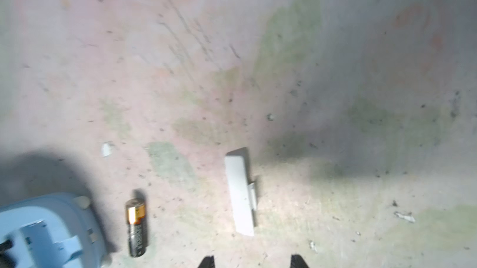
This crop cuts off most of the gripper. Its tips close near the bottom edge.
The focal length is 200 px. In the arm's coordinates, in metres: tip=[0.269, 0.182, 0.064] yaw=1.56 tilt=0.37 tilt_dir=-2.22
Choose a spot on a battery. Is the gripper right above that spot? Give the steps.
Battery: at (136, 228)
Where the gripper would land: (270, 208)
Offset right in the image ≈ -0.113 m
Offset up in the image ≈ -0.029 m
Image right, in the arm's axes = (cos(yaw), sin(yaw)) = (cos(1.56), sin(1.56)) = (0.011, 1.000)
Image up, in the arm's axes = (-sin(yaw), cos(yaw)) = (-1.000, 0.011)
Move = offset right × image right + offset up × image up = -0.113 × (0.011, 1.000) + (-0.029) × (-1.000, 0.011) = (0.028, -0.113) m
Goal = tip + move = (0.269, 0.182) + (0.028, -0.113) = (0.297, 0.069) m
Distance to move = √(0.028² + (-0.113)²) = 0.116 m
Lined up (within 0.02 m)? 0.116 ≥ 0.02, so no
